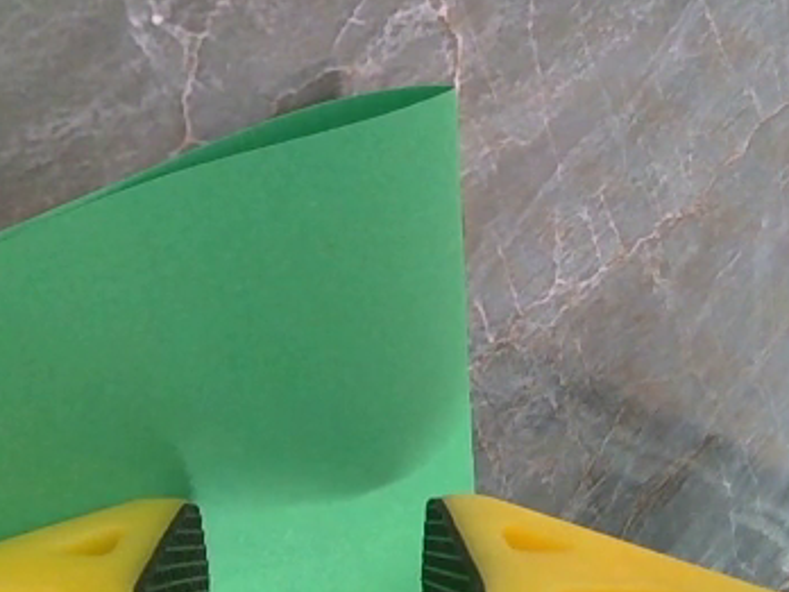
Looking at this frame, how far are the fingertips from the green sheet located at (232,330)?
[1] 0.024 m
[2] 0.014 m
=> 1
